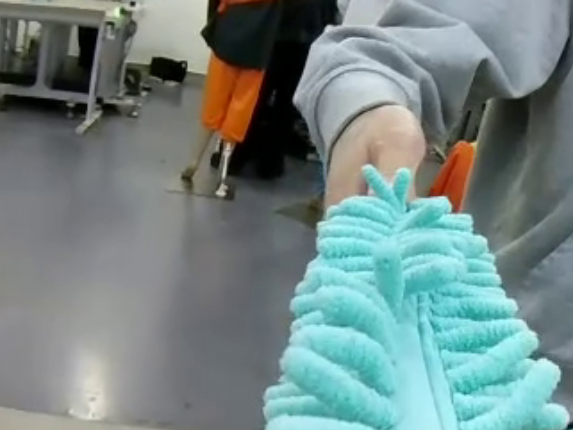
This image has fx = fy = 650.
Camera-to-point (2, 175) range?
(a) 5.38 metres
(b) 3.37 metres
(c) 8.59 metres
(b)
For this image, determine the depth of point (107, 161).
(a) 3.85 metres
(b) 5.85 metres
(a)
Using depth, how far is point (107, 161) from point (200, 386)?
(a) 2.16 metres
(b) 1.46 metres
(a)
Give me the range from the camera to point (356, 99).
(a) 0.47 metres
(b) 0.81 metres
(a)
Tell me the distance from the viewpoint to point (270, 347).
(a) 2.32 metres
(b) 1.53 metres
(a)
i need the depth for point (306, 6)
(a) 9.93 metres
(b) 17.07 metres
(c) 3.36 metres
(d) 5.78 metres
(c)
